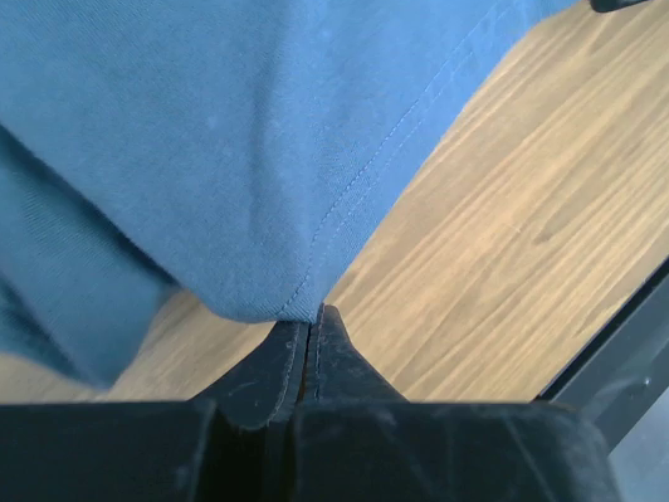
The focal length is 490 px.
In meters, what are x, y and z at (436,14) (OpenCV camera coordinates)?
(0.034, -0.078, 0.163)

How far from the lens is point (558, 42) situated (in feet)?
0.692

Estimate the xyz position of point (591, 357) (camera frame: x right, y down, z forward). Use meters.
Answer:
(0.175, 0.073, 0.331)

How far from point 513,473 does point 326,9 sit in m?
0.142

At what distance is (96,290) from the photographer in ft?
0.417

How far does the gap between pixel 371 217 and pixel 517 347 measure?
6.33 inches

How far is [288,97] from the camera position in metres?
0.141

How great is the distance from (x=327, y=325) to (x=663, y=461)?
511 millimetres

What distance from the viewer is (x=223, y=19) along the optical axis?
0.426 ft

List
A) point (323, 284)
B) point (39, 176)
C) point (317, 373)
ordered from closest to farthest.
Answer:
1. point (317, 373)
2. point (39, 176)
3. point (323, 284)

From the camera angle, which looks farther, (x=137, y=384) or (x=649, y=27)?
(x=649, y=27)

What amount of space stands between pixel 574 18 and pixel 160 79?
0.587 feet

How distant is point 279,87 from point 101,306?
3.03 inches

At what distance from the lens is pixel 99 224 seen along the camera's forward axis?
127 mm

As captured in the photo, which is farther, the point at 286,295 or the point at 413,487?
the point at 286,295

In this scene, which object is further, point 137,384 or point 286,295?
point 137,384

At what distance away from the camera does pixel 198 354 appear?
176mm

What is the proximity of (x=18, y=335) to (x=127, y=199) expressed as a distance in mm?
49

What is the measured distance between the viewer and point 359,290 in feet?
0.668

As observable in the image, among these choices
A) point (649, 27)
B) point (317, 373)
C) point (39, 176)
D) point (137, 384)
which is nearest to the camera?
point (317, 373)

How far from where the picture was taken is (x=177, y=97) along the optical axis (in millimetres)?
128

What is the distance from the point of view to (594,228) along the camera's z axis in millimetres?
276

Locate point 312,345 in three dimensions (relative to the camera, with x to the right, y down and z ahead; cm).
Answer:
(-0.5, 2.0, 10.6)
